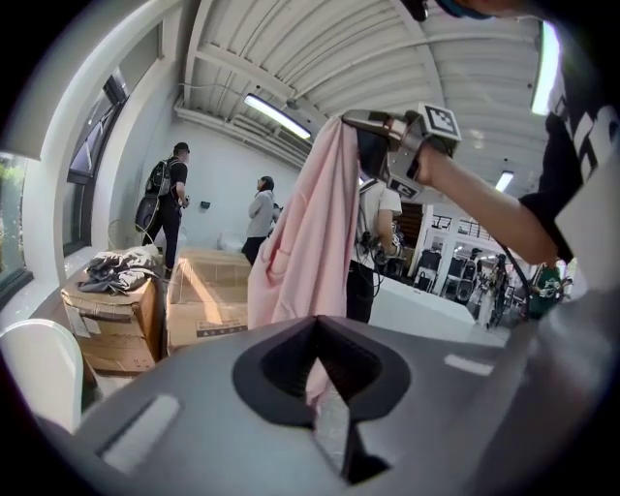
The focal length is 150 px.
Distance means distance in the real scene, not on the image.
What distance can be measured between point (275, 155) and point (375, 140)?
10.884ft

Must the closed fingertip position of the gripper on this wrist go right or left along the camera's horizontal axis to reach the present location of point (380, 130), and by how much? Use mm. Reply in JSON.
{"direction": "right", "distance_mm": 95}

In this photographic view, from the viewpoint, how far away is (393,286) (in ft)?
5.66

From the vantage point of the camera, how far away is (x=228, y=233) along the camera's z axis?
2538 millimetres

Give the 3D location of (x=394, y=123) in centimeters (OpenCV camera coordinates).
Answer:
(12.3, -19.1, 16.5)

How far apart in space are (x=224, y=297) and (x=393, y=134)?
3.410 feet

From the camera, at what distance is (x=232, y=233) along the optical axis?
261.8 centimetres

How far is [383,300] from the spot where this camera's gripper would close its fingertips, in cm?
164.3

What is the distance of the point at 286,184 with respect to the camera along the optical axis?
3318mm

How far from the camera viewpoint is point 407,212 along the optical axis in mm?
4039

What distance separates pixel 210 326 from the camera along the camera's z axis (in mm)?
560

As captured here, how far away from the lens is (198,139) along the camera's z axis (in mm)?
1823

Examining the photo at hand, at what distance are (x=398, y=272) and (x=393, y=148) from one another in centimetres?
395.2

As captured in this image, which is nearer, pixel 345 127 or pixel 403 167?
pixel 403 167

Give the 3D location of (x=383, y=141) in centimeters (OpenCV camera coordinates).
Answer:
(11.5, -17.7, 19.7)

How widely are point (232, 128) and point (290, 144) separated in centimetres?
111.7

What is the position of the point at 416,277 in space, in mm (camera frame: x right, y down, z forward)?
(2672, 771, 3335)

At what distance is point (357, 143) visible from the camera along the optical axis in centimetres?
22.7

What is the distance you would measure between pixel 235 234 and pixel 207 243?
598 millimetres

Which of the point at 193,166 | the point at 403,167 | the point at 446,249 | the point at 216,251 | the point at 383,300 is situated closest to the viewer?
the point at 403,167

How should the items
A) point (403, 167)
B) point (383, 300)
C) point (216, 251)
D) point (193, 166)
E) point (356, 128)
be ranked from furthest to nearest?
point (193, 166) → point (383, 300) → point (216, 251) → point (356, 128) → point (403, 167)

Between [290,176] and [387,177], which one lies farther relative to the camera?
[290,176]

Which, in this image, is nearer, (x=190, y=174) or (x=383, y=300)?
(x=383, y=300)

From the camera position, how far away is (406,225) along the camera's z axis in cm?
406.4

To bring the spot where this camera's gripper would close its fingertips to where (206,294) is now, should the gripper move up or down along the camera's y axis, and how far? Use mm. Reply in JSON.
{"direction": "down", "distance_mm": 220}

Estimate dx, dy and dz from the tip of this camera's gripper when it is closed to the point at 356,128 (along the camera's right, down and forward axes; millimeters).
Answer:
(64, -256, 90)

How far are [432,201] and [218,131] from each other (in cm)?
533.9
